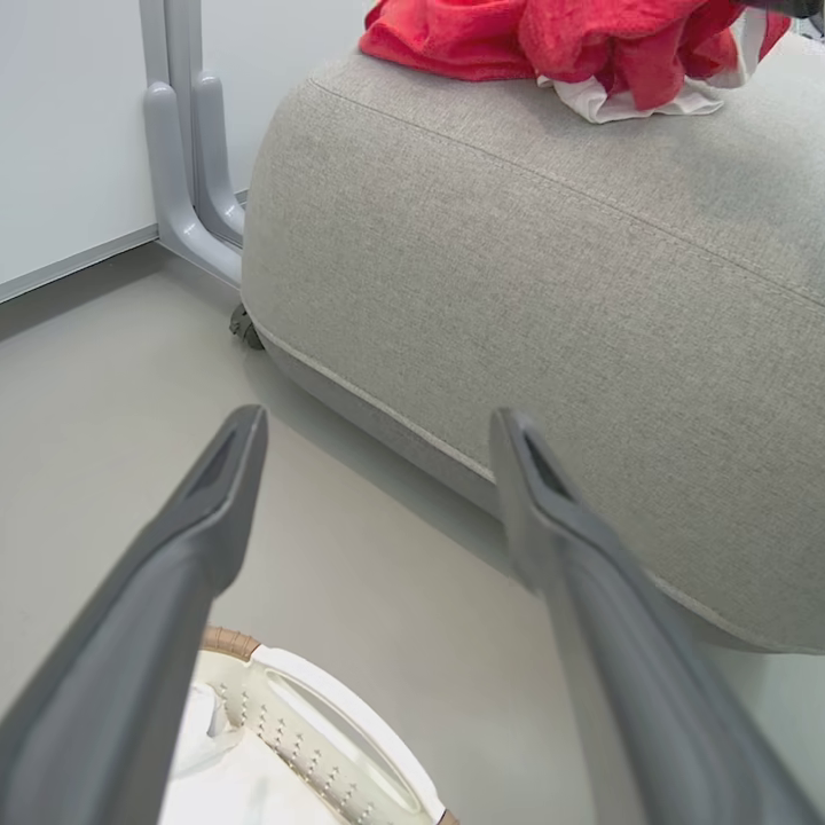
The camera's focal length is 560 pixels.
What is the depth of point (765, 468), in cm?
31.2
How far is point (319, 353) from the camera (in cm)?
48.4
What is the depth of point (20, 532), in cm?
46.0
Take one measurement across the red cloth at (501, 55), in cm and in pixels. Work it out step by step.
Physical span: about 24.1 cm
Endpoints: (372, 55), (738, 55)
Span in pixels = 738 - 372 = 366 px
